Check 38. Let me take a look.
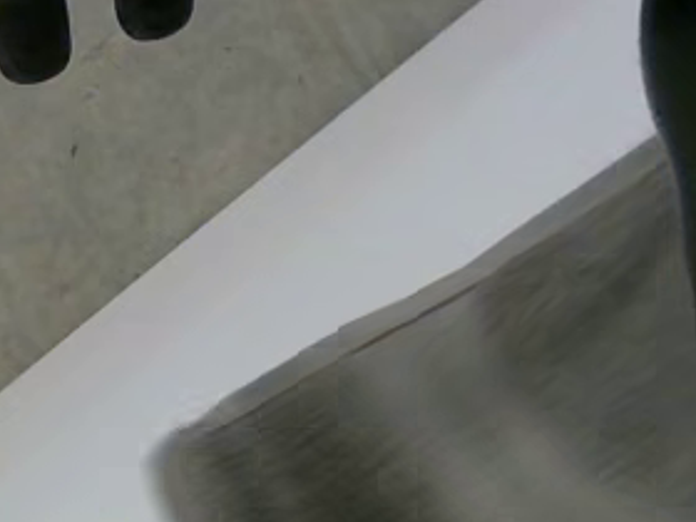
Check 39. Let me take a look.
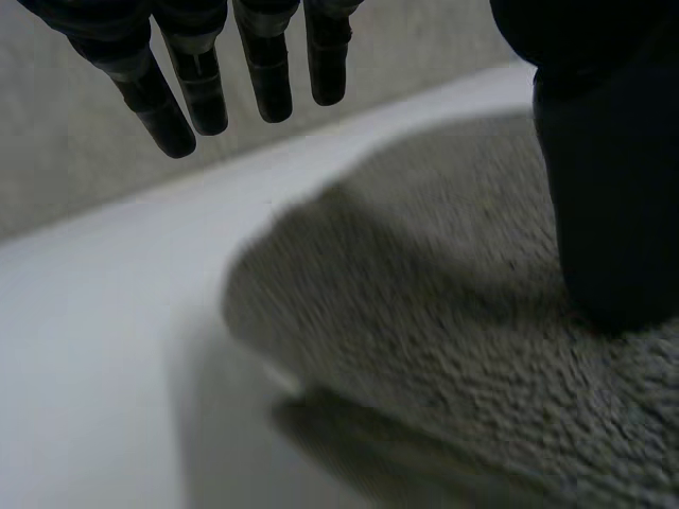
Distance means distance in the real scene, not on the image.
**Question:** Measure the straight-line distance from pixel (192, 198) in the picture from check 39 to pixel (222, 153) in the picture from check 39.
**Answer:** 15.2 cm

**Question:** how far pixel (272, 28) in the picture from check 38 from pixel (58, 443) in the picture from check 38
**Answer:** 34.9 cm

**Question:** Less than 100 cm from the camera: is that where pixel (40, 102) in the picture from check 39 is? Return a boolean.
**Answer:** true

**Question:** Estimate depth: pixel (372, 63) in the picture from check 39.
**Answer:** 74.6 cm

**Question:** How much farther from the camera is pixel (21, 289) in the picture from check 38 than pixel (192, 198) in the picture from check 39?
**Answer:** 12.3 cm

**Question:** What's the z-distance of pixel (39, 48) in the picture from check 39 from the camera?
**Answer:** 52.9 cm

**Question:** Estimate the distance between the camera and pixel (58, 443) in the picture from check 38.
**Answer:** 51.7 cm

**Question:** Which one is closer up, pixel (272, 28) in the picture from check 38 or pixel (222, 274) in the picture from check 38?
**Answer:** pixel (222, 274) in the picture from check 38

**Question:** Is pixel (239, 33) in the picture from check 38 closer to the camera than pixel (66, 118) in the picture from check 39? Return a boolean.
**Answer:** false

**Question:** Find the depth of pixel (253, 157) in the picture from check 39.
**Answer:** 66.0 cm

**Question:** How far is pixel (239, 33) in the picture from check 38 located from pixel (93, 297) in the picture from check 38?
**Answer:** 21.3 cm

